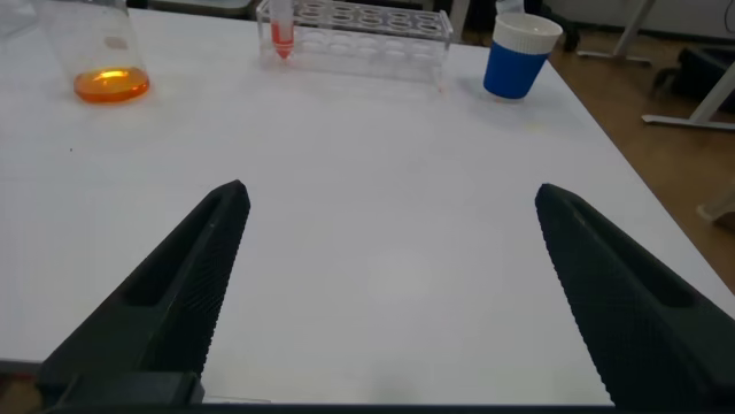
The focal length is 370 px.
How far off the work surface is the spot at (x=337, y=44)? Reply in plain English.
Relative to the work surface, the height of the spot at (x=337, y=44) is 0.038 m.
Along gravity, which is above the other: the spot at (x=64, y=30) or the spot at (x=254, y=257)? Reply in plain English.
The one that's higher is the spot at (x=64, y=30).
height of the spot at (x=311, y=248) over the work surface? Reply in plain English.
Measured up from the work surface, the spot at (x=311, y=248) is at 0.000 m.
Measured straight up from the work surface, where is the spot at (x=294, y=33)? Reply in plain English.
Measured up from the work surface, the spot at (x=294, y=33) is at 0.042 m.
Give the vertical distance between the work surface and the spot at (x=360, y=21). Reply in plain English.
The spot at (x=360, y=21) is 0.065 m above the work surface.
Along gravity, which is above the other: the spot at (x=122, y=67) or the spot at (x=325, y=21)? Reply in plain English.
The one that's higher is the spot at (x=325, y=21).
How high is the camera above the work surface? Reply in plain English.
The lens's height over the work surface is 0.227 m.
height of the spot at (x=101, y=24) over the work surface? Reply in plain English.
Relative to the work surface, the height of the spot at (x=101, y=24) is 0.079 m.
